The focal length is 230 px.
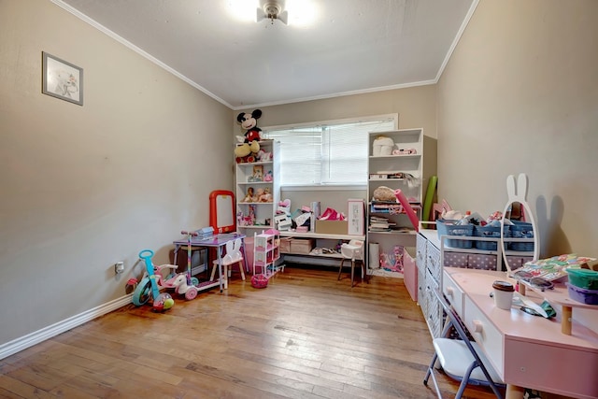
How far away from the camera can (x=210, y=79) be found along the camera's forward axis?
3172mm

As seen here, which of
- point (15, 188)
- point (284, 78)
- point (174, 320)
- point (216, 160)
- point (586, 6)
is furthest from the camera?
point (216, 160)

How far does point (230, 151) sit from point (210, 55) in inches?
67.3

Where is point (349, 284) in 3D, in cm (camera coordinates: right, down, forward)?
(66, 110, 297)

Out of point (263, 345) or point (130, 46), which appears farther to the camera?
point (130, 46)

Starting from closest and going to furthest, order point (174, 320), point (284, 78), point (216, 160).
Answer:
point (174, 320) < point (284, 78) < point (216, 160)

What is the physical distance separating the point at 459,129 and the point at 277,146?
2435 millimetres

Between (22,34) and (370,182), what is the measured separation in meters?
3.66

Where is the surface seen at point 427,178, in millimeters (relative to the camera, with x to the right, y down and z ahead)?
(1791, -300, 3195)

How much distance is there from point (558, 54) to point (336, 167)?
2.61 m

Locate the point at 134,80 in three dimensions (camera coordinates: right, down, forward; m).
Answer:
(-1.79, -1.29, 2.49)

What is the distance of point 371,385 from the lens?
54.7 inches

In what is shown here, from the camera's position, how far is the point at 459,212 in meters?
2.11

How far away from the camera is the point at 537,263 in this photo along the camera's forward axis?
0.99 metres

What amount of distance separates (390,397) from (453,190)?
6.75ft

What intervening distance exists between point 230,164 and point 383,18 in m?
3.05

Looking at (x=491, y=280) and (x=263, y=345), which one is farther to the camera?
(x=263, y=345)

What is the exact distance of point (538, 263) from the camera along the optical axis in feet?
3.25

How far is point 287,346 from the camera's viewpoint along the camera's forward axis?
1.76 m

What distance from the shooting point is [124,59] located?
2.40 meters

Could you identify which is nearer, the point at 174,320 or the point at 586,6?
the point at 586,6

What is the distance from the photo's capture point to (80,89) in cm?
204

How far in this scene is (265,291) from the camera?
2773 mm
